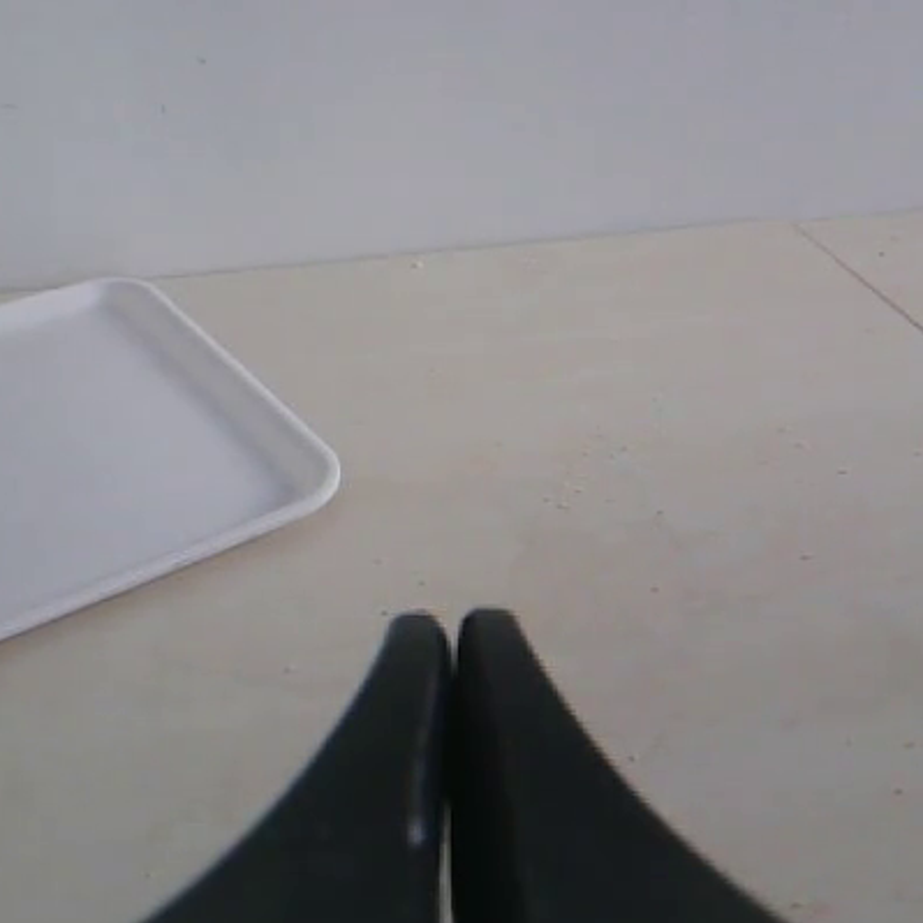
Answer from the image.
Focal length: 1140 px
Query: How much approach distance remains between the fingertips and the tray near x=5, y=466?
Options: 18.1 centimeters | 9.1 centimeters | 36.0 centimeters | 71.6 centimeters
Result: 36.0 centimeters
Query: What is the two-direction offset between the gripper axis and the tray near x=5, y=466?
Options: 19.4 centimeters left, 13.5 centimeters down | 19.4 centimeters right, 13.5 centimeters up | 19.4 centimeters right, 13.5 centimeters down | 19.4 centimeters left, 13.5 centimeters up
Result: 19.4 centimeters left, 13.5 centimeters down
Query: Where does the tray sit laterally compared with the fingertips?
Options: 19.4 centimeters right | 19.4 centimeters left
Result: 19.4 centimeters left
